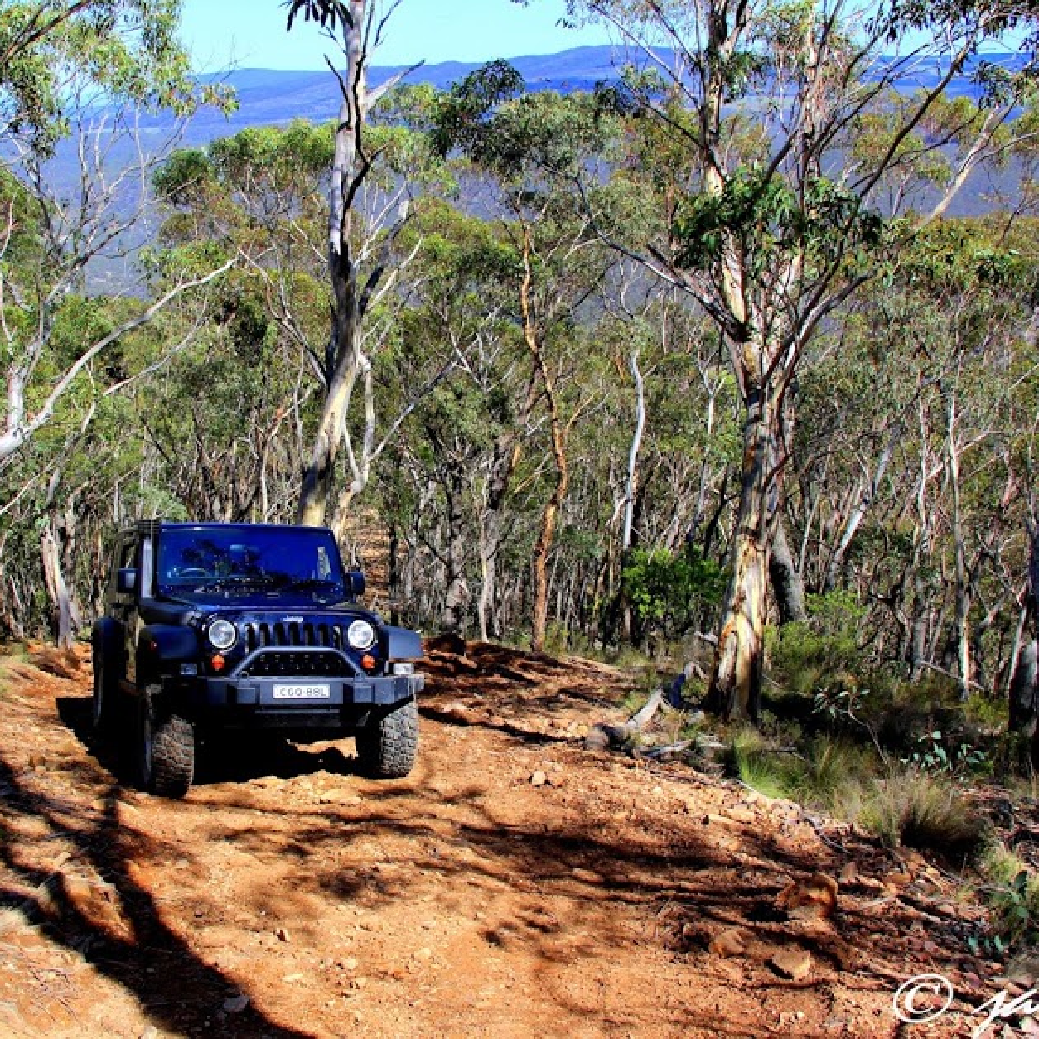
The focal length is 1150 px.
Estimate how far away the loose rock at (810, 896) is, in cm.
539.8
